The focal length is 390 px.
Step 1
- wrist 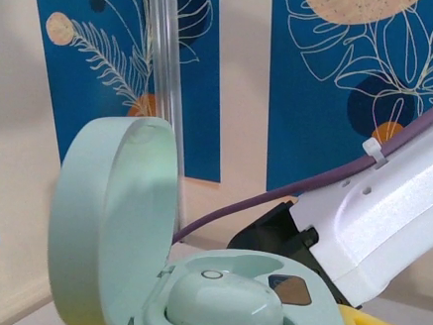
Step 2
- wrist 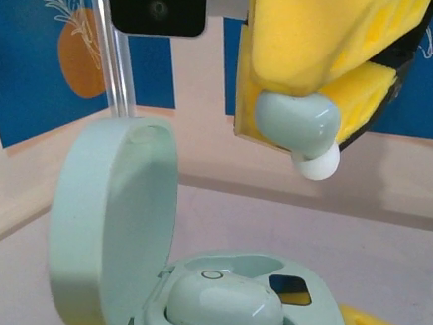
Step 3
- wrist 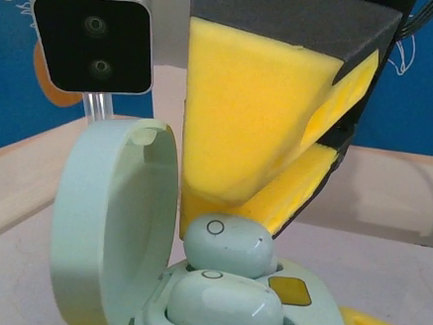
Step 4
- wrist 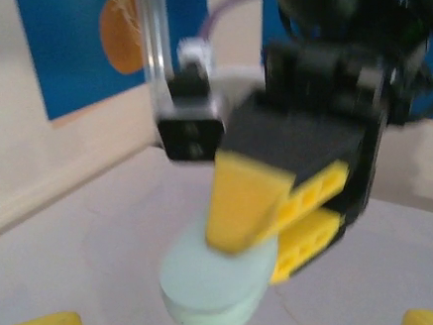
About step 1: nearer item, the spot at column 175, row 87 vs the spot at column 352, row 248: The spot at column 352, row 248
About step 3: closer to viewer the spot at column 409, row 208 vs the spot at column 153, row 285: The spot at column 153, row 285
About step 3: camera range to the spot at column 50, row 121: 74.1 centimetres
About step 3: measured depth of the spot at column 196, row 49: 8.5 centimetres
